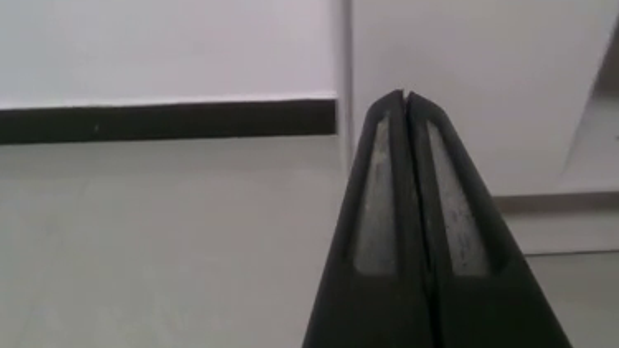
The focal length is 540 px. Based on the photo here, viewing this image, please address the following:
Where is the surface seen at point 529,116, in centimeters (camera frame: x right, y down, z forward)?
(24.2, -6.4, 57.0)

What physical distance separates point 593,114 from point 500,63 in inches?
12.46

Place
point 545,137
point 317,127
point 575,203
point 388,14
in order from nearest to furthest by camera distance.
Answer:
1. point 388,14
2. point 545,137
3. point 575,203
4. point 317,127

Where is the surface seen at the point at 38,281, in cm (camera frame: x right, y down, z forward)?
(-37.8, 14.8, 79.5)

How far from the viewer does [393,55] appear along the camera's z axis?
51.1cm

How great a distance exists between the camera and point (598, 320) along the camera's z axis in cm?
71.2

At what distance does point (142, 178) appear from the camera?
89.7 cm

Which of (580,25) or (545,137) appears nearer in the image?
(580,25)

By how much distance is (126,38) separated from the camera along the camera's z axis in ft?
2.700

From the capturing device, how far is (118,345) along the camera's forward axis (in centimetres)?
72.9

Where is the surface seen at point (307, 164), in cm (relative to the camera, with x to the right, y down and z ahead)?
(-0.3, -1.7, 89.7)

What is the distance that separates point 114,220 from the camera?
85.2 centimetres

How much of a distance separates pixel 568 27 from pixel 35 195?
810mm

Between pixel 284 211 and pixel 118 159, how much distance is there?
12.03 inches

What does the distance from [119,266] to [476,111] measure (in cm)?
54.7

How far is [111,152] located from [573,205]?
2.461 feet

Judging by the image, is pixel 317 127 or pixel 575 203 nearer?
pixel 575 203

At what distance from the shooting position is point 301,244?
805mm

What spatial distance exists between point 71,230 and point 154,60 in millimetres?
285

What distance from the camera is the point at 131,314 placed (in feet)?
2.480

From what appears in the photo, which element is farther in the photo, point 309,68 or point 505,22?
point 309,68

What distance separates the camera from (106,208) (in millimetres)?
866

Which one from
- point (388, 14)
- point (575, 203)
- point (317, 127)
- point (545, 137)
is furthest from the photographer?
point (317, 127)
